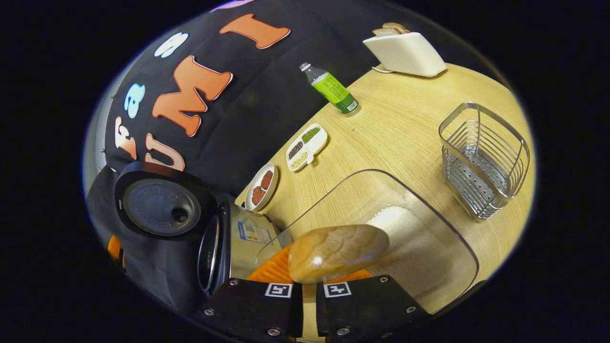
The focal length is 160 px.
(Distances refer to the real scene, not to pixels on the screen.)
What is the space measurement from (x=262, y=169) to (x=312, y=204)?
371 mm

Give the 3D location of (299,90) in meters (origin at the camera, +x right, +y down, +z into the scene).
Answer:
(-0.026, -0.395, 0.540)

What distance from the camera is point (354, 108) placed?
0.36 metres

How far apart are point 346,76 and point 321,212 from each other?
0.62 metres

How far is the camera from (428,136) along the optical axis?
0.20m

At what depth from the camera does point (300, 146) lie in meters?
0.50

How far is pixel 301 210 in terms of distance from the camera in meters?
0.35

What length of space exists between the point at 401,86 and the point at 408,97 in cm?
7.8

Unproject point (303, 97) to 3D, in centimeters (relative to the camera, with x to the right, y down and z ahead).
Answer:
(-1.1, -36.9, 56.6)

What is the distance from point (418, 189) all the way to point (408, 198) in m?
0.02

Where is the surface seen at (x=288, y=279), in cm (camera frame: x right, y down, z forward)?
(-1.2, 8.0, 7.9)

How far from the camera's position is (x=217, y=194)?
0.81m

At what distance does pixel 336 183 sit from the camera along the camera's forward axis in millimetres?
317

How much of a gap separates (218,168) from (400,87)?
0.88 metres

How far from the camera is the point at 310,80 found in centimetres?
31.7

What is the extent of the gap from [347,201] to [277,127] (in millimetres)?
518

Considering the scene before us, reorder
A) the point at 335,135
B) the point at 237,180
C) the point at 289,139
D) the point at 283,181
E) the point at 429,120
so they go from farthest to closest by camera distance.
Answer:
1. the point at 237,180
2. the point at 289,139
3. the point at 283,181
4. the point at 335,135
5. the point at 429,120

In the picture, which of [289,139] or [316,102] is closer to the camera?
[316,102]

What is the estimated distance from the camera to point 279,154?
667 millimetres

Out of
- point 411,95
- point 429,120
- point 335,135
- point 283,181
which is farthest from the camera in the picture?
point 283,181

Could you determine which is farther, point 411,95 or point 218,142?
point 218,142

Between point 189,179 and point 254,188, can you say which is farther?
point 254,188

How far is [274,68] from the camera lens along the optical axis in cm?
45.1
